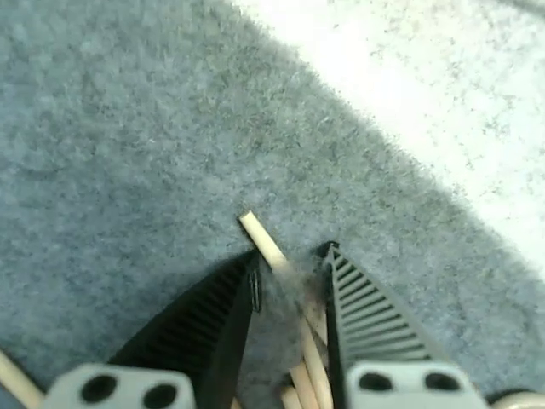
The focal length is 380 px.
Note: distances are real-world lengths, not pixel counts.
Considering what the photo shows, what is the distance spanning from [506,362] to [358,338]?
0.259 feet

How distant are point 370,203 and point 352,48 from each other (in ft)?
0.15

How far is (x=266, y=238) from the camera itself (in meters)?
0.12

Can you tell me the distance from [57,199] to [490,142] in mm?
128

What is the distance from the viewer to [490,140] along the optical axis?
11.5cm

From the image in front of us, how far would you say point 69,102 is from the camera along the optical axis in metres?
0.10

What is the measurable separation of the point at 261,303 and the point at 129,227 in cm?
4.7

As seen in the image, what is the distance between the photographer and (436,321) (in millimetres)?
128

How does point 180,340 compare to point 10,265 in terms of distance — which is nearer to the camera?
point 180,340

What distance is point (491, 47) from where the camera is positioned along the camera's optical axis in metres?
0.11

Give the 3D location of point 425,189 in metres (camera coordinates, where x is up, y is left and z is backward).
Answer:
(0.005, -0.046, -0.117)

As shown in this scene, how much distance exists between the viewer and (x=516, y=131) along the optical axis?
11.5cm

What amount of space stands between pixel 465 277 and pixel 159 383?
0.323 feet

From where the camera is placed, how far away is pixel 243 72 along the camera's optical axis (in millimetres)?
105

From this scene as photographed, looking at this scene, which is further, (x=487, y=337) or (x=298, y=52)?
(x=487, y=337)

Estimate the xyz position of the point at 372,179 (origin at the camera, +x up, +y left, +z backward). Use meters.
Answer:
(0.008, -0.030, -0.115)

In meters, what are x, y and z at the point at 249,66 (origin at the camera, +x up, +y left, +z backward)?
(0.038, 0.006, -0.105)

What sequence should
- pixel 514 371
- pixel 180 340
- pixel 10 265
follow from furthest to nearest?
pixel 514 371, pixel 10 265, pixel 180 340

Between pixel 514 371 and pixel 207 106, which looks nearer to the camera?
pixel 207 106

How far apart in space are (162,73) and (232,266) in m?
0.06

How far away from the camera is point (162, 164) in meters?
0.11

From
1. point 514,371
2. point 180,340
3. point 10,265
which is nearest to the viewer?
point 180,340

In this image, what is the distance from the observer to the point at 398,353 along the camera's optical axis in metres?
0.09
